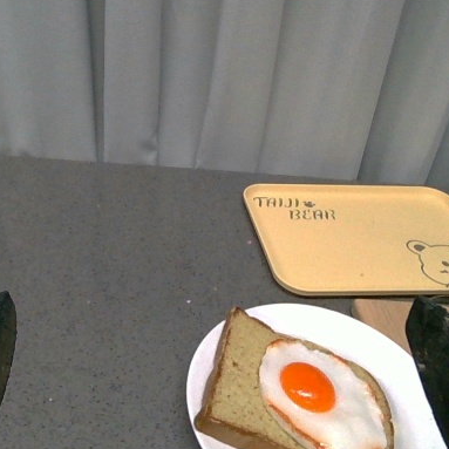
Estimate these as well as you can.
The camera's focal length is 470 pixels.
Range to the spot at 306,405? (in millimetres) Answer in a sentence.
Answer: Seen from the camera, the spot at 306,405 lies at a depth of 336 mm.
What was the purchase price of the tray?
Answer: Cannot be determined from the photo
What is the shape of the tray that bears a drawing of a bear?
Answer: Rectangular with rounded corners
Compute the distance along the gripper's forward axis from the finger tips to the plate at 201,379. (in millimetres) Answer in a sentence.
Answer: The approach depth from the fingertips to the plate at 201,379 is about 180 mm.
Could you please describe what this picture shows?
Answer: The picture shows a slice of bread topped with a fried egg on a white plate, with a yellowish tray behind it on a dark speckled surface and a grey curtain in the background.
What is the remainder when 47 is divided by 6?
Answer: The remainder is 5.
